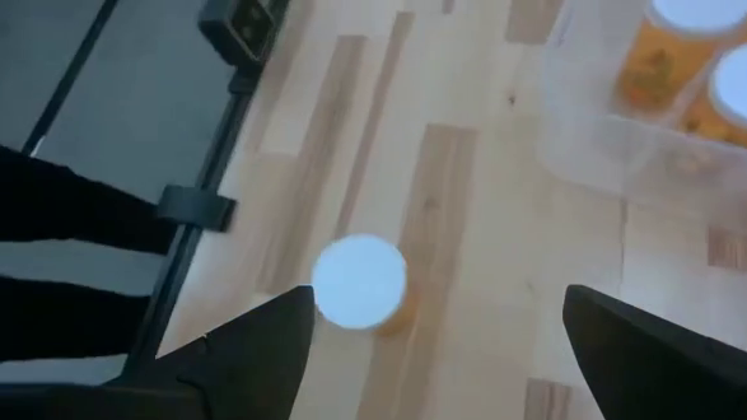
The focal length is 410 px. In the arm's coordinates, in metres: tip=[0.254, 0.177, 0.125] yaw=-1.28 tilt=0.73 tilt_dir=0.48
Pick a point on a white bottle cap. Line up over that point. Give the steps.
White bottle cap: at (700, 18)
Spot straight below the gripper: (460, 344)
Error right in the picture ≈ 0.128 m
Error up in the picture ≈ 0.148 m
Picture right, in the arm's axes = (cos(yaw), sin(yaw)) = (cos(-1.28), sin(-1.28)) = (0.287, -0.958)
Picture up, in the arm's axes = (-sin(yaw), cos(yaw)) = (0.958, 0.287)
Move = error right * picture right + error up * picture up = 0.128 * (0.287, -0.958) + 0.148 * (0.958, 0.287) = (0.179, -0.080) m
New position = tip + move = (0.254, 0.177) + (0.179, -0.080) = (0.433, 0.097) m
Length of the move = sqrt(0.179^2 + (-0.080)^2) = 0.196 m
Already lined up (within 0.02 m)? 0.196 >= 0.02, so no
